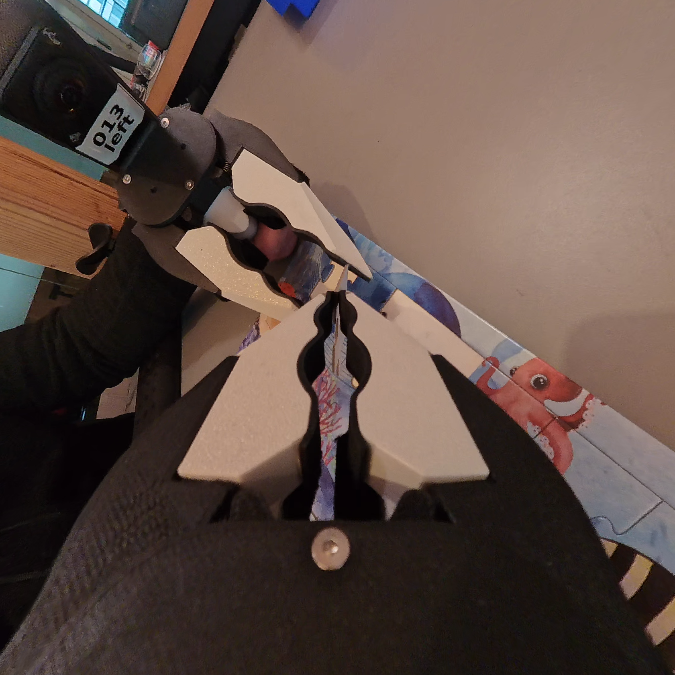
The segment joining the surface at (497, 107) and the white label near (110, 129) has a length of 21 centimeters.
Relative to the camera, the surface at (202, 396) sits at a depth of 8 centimeters.
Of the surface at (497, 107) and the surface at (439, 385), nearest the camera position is the surface at (439, 385).
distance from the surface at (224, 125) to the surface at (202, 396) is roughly 18 centimeters
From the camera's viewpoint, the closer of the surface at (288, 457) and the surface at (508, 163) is the surface at (288, 457).
